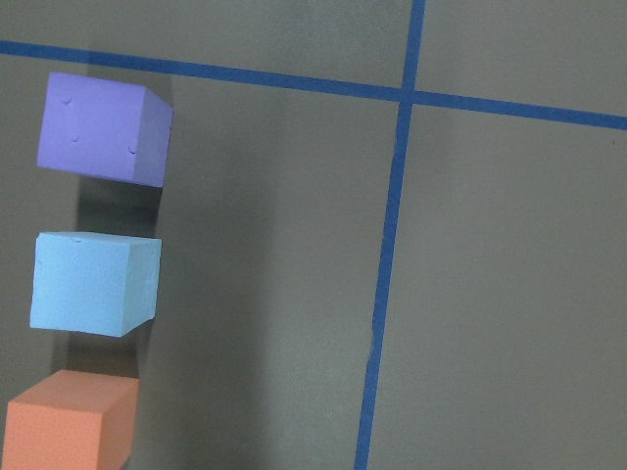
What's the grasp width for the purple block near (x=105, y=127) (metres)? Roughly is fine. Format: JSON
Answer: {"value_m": 0.08}
